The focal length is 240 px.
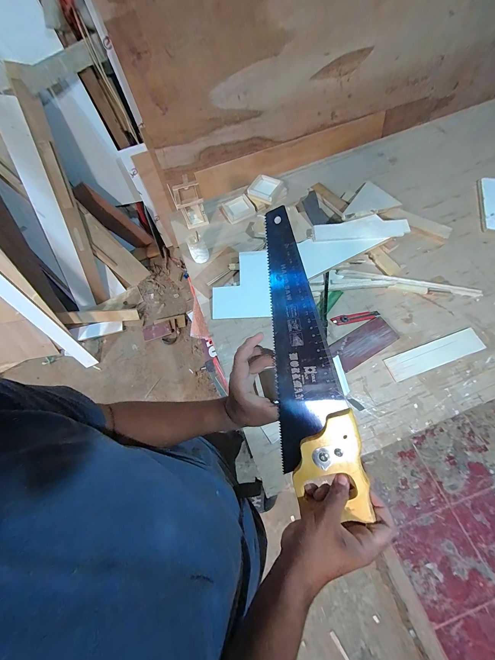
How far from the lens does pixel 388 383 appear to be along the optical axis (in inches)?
28.42

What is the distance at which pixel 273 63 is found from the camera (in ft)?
3.851

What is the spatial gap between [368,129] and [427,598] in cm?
236.1

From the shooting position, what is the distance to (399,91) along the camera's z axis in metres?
1.432

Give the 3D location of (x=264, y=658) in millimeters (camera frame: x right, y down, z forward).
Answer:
(17, 327, 243)

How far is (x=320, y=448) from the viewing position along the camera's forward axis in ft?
1.007

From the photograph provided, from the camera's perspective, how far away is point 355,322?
2.625 feet

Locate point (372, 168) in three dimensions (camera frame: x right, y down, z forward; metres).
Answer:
(0.541, -0.696, 1.053)

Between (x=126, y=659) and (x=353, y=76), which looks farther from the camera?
(x=353, y=76)

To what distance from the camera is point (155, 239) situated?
1938 mm

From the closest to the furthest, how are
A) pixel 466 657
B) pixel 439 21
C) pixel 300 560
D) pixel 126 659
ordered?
1. pixel 126 659
2. pixel 300 560
3. pixel 466 657
4. pixel 439 21

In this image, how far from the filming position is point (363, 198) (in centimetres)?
91.7

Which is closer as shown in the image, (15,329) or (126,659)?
(126,659)

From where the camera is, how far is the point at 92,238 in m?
1.631

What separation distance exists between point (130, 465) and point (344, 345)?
2.190 feet

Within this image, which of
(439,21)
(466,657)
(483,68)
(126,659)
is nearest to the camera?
(126,659)

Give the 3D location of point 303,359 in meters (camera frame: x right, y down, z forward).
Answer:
(0.073, 0.038, 0.317)

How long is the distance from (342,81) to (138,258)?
171.4 cm

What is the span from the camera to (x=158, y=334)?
1684mm

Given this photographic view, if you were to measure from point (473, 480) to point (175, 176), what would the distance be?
7.130ft

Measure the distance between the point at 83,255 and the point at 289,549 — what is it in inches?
78.21

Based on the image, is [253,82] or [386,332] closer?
[386,332]

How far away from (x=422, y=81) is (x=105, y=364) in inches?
103.93
